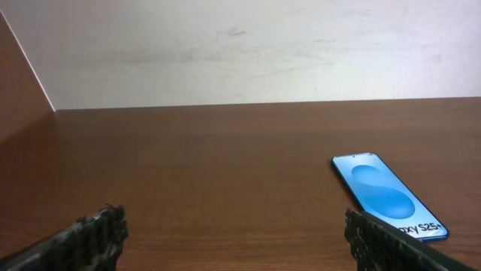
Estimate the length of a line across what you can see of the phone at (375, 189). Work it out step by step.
True size ≈ 15.6 cm
Endpoints: (344, 156), (425, 241)
Size in the image = √((425 - 344)² + (241 - 156)²) = 117 px
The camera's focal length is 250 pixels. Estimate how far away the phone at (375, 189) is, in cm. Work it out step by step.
Distance = focal length × true size / size in the image = 250 × 15.6 / 117 = 33.3 cm
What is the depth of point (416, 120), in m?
0.504
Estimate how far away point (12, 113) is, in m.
0.571
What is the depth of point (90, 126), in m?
0.570
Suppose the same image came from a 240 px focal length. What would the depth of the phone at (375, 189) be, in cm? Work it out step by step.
Distance = focal length × true size / size in the image = 240 × 15.6 / 117 = 32.0 cm
